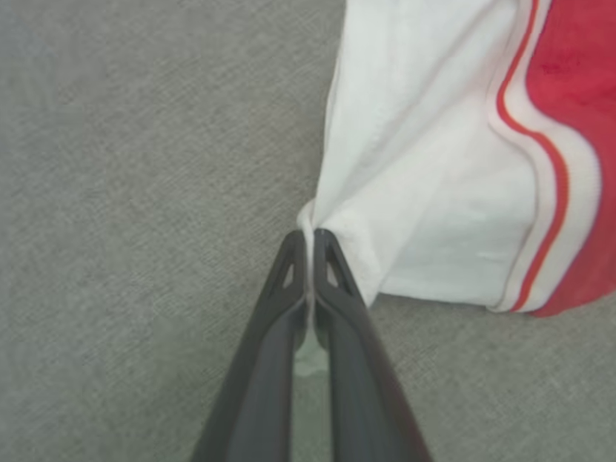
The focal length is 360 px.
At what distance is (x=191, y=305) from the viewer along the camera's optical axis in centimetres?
13.6

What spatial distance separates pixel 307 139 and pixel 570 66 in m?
0.109

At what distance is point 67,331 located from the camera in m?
0.135

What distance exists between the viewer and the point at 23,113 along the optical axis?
0.499 ft

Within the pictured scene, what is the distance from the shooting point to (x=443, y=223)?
122 mm

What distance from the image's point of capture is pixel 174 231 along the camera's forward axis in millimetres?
140

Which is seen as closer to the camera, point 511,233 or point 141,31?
point 511,233

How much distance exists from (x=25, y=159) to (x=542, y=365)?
221 millimetres

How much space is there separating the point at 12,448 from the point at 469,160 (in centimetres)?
19.7

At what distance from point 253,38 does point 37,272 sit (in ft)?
0.432

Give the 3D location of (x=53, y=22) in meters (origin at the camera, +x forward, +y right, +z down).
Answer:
(0.161, -0.122, -0.100)

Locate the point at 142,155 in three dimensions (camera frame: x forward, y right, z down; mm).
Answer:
(145, -68, -31)

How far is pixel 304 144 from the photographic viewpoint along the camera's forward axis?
144mm

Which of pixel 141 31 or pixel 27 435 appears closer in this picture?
pixel 27 435

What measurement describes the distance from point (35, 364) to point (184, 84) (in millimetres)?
126

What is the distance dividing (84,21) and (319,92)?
118 mm

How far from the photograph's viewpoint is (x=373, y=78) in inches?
4.41

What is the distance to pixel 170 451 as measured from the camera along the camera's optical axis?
0.129 metres

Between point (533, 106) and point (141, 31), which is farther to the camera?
point (141, 31)

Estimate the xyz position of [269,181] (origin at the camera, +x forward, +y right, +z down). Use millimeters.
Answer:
(142, -15, -20)

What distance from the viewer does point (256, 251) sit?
0.138m
